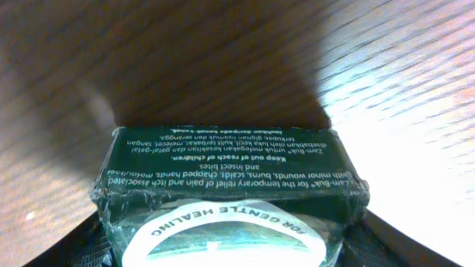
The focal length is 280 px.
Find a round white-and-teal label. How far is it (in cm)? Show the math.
Location: (223, 237)
Edges: (136, 233), (315, 232)
Span in the image = √((315 - 136)² + (233 - 232)²) = 179 px
Physical span ≈ 4.2 cm
Distance from the camera = focal length × physical span / span in the image = 280 × 4.2 / 179 = 6.6 cm
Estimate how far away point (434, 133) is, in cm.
8.4
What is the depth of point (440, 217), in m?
0.107
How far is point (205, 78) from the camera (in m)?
0.074
